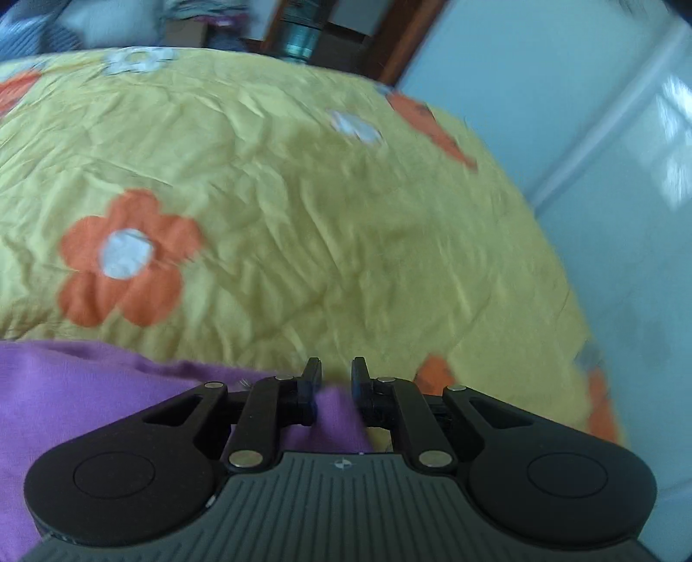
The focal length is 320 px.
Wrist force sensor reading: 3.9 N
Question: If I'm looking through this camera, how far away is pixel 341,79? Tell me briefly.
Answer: 0.392 metres or so.

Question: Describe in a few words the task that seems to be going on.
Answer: Handling purple fabric on a bed

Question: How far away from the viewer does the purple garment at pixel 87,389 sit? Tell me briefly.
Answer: Somewhere near 0.087 metres.

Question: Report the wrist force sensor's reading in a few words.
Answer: 3.9 N

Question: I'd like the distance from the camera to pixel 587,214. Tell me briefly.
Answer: About 0.516 metres.

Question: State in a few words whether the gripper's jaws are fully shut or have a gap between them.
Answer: A gap between them

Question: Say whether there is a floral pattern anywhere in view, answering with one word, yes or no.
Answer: Yes

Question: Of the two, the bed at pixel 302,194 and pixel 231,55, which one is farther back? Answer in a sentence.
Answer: My answer is pixel 231,55.

